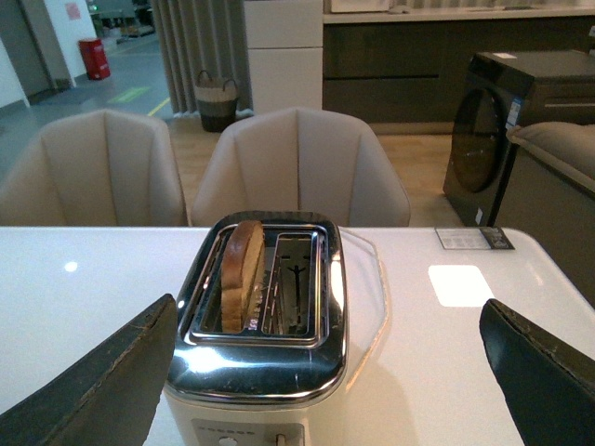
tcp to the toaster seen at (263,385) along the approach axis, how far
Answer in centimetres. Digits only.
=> 9.2
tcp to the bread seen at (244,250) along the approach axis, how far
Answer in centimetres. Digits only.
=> 19.9
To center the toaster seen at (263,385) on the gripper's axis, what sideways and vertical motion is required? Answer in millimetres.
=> left 32, then down 155
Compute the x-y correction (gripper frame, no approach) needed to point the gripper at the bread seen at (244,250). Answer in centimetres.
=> left 5.6, then down 11.3
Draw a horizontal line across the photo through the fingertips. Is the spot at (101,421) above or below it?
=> below
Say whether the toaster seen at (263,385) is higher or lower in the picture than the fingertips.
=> lower
